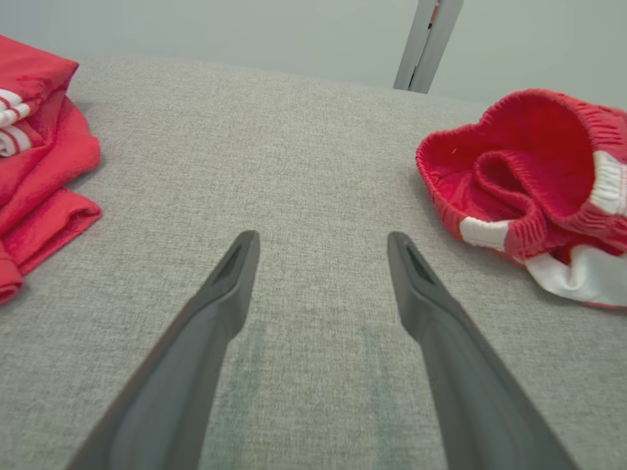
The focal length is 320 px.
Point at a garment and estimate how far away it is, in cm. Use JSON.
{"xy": [558, 191], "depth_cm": 14.8}
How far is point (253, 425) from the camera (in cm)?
11.1
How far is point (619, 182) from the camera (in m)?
0.125
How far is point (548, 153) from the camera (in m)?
0.156
